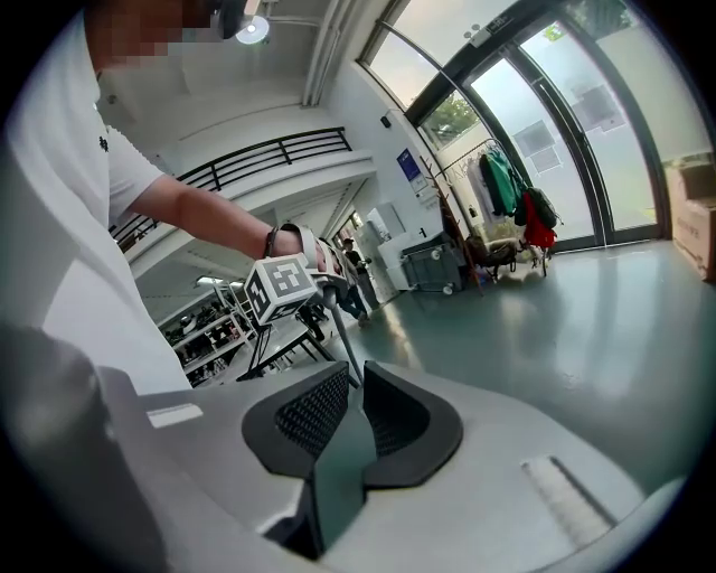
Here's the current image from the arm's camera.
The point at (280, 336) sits 1.2 m from the camera.
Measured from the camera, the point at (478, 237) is 1.9 m away.
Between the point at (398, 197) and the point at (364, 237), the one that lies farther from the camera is the point at (364, 237).
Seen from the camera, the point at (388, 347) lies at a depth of 1.7 m.
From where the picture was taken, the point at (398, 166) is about 2.4 m away.
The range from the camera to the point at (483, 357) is 0.9 m.
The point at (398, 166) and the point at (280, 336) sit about 2.8 m from each other.
